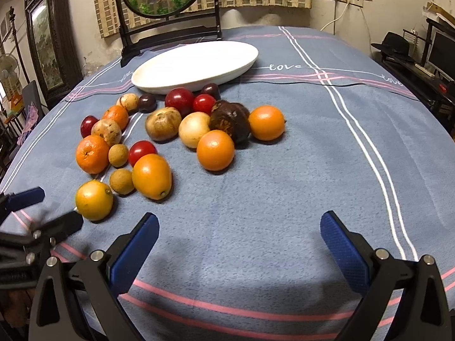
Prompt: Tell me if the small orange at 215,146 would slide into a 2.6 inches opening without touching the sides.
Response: Yes.

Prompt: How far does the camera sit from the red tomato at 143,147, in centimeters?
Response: 17.7 centimeters.

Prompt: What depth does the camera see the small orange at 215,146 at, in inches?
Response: 6.5 inches.

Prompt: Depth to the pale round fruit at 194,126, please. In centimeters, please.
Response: 19.0 centimeters.

